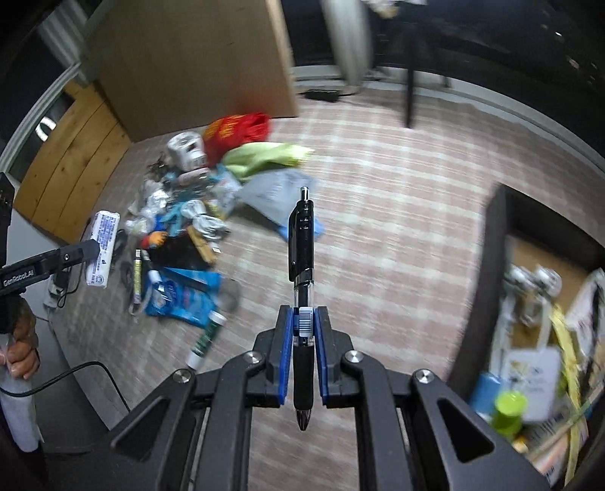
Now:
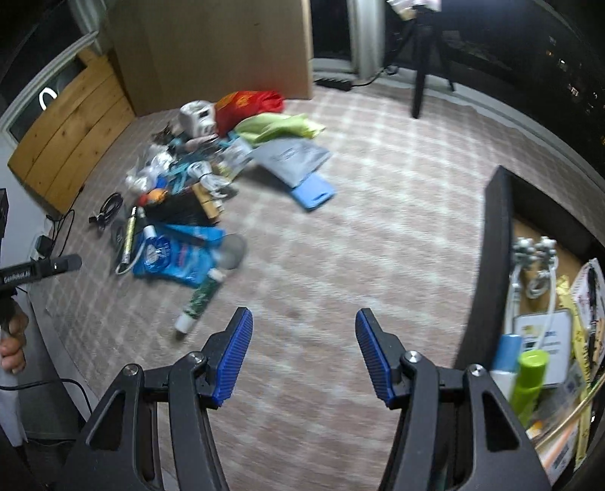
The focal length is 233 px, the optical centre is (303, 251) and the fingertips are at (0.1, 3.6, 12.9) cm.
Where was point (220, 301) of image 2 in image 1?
[223, 340]
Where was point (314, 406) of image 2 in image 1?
[310, 431]
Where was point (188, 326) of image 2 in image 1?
[197, 363]
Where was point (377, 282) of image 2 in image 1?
[365, 321]
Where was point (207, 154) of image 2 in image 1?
[199, 190]
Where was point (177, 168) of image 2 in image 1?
[172, 207]
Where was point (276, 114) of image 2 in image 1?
[260, 143]
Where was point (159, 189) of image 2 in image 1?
[158, 232]
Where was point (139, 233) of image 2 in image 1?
[146, 275]
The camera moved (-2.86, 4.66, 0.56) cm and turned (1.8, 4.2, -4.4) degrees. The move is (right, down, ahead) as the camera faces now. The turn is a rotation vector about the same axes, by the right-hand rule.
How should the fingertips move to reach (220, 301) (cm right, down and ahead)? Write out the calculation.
Same point in image 1: (223, 340)
Lens distortion: too large to triangulate
Estimated depth ≈ 20.6 cm
Right of the camera ≈ -7.8 cm
Down from the camera ≈ 4.7 cm
Offset = (right, down, depth) - fingertips = (-7.8, 4.7, 20.6) - (0.1, 3.6, 12.9) = (-7.9, 1.1, 7.7) cm
If I closed now, would that point be between the fingertips? no
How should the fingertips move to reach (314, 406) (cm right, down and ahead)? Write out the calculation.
Same point in image 1: (310, 431)
Lens distortion: too large to triangulate
Estimated depth ≈ 15.7 cm
Right of the camera ≈ 0.9 cm
Down from the camera ≈ 12.6 cm
Offset = (right, down, depth) - fingertips = (0.9, 12.6, 15.7) - (0.1, 3.6, 12.9) = (0.8, 9.0, 2.8) cm
If I closed now, would that point be between the fingertips? no
